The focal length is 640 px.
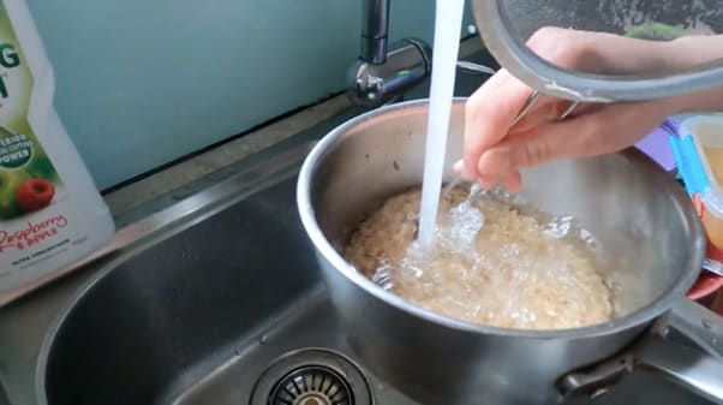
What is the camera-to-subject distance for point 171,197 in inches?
25.2

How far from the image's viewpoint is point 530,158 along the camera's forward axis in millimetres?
436

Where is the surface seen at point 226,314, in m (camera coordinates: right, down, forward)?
(-0.14, 0.12, 0.67)

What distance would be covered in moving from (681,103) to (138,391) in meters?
0.54

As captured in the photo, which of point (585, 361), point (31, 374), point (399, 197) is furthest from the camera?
point (399, 197)

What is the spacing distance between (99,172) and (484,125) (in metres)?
0.40

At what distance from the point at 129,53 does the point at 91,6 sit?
0.05 meters

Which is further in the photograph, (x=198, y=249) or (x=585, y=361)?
(x=198, y=249)

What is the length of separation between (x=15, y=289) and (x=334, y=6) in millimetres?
434

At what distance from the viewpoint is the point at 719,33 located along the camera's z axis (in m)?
0.41

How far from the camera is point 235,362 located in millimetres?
682

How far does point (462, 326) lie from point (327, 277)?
0.10 meters

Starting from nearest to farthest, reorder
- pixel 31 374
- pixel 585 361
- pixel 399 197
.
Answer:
pixel 585 361, pixel 31 374, pixel 399 197

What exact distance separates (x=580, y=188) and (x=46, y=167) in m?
0.44

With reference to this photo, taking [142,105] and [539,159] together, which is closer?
[539,159]

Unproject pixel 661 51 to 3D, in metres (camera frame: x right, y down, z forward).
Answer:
(0.19, -0.10, 0.40)

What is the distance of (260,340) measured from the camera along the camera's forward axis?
701 mm

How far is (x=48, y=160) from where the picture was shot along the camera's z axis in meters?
0.51

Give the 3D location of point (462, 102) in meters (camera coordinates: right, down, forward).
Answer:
(0.09, -0.09, 0.55)

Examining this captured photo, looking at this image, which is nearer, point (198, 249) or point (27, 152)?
point (27, 152)

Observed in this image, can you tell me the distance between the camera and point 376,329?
16.3 inches

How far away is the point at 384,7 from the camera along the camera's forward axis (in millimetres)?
632

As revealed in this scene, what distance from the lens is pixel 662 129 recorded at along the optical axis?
73cm
